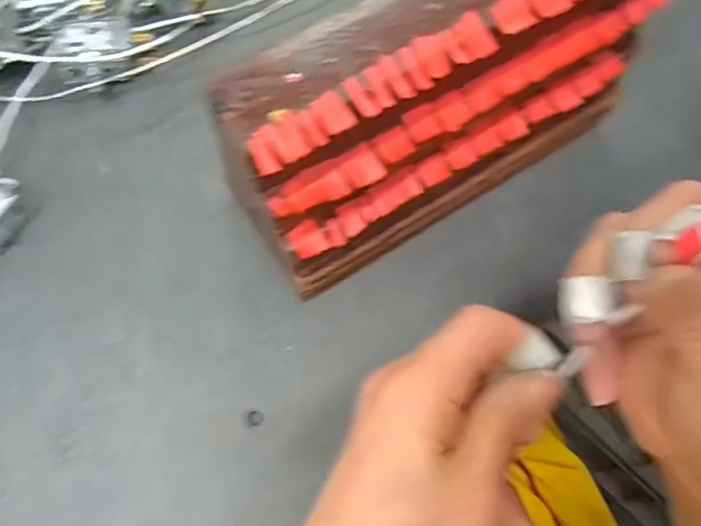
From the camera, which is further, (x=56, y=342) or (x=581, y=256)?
(x=56, y=342)

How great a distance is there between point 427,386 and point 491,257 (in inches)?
7.09

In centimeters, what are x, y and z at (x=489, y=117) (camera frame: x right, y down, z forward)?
(7.6, -7.9, 30.8)

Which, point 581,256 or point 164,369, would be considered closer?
point 581,256

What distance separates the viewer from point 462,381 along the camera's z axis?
0.641 feet

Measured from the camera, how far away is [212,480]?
1.033ft

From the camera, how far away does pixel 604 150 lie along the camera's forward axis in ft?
1.256

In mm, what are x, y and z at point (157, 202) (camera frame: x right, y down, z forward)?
(-122, -39, 363)

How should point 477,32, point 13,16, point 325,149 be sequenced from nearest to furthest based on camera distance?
point 477,32, point 325,149, point 13,16

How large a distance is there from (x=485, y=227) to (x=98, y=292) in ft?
0.790

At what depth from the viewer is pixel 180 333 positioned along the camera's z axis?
343 millimetres

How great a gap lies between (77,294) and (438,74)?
24.9 centimetres

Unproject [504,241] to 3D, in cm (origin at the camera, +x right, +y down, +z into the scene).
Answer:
(9.7, -1.4, 35.8)

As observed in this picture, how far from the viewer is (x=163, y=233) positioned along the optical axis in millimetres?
357

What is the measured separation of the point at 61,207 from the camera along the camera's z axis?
364mm

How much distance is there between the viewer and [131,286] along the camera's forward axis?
0.348 meters

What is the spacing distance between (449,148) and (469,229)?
7.4 cm

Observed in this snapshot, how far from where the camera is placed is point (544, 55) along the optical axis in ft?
0.904

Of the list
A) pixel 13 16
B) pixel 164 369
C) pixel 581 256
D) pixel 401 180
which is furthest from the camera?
pixel 13 16

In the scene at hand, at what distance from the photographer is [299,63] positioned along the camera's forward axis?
0.232 metres

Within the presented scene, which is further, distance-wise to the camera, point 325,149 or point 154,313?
point 154,313

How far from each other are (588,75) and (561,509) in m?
0.361

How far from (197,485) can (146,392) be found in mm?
60
